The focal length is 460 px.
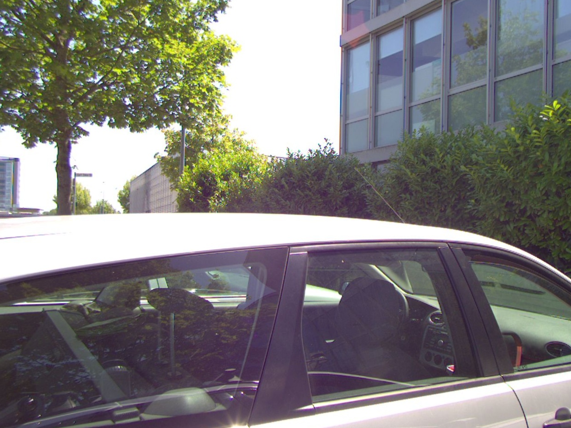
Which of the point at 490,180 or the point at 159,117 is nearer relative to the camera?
the point at 490,180

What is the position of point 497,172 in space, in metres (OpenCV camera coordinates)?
(2.53, -0.48, 5.50)

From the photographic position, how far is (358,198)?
356 inches

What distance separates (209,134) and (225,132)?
965 millimetres

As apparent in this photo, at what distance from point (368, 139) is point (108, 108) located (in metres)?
7.28

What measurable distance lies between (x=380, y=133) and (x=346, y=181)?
13.7 feet

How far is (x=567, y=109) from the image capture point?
507 cm

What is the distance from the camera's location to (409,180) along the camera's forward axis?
23.9 ft

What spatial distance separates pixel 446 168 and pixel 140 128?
783cm

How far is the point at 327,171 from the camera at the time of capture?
9.36 meters

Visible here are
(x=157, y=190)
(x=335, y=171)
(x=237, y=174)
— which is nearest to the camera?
(x=335, y=171)

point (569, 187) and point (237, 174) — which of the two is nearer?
point (569, 187)

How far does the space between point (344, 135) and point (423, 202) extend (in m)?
7.20

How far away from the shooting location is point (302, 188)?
9.05 m

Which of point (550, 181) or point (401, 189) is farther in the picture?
point (401, 189)

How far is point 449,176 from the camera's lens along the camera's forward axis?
7027mm

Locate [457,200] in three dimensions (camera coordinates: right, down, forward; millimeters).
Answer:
(2640, -194, 7042)

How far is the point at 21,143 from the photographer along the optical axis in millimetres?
11155

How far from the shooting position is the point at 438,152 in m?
7.11

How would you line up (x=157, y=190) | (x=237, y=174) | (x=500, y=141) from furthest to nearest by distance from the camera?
(x=157, y=190) → (x=237, y=174) → (x=500, y=141)

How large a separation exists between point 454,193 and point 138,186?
62850 mm

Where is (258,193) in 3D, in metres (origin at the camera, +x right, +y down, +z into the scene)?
(-0.61, -0.42, 10.09)

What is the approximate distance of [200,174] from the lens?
514 inches
